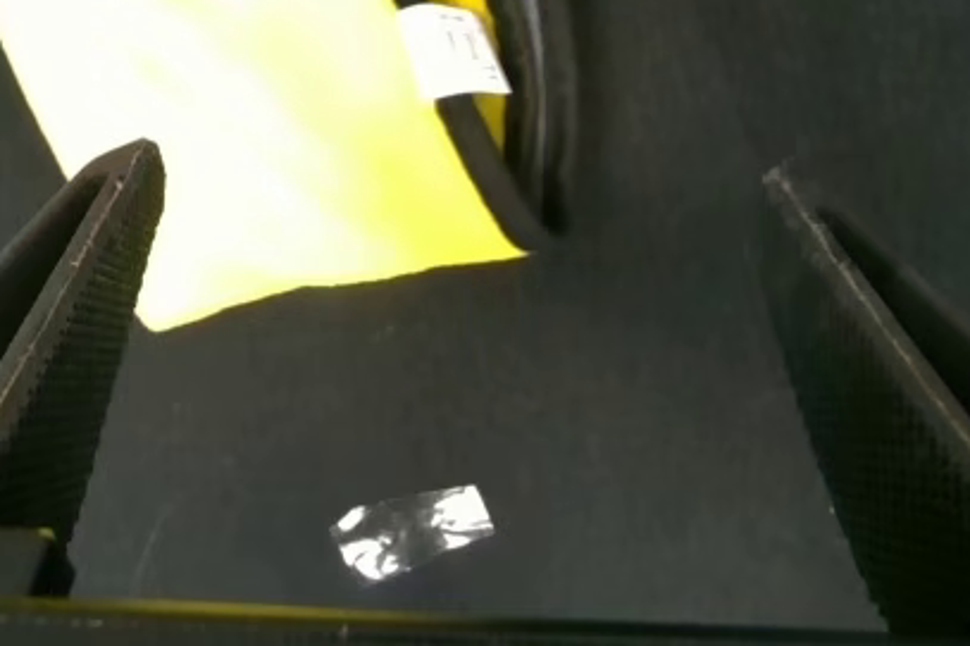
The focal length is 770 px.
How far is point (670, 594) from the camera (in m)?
0.294
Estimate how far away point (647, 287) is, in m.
0.264
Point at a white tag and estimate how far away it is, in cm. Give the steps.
Location: (456, 67)
Edge pixels: (439, 5), (464, 92)
Span in pixels = sqrt((464 - 439)**2 + (92 - 5)**2) = 91 px
Real span ~ 2.3 cm
Distance = focal length * real span / span in pixels = 770 * 2.3 / 91 = 19.5 cm
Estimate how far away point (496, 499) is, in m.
0.288
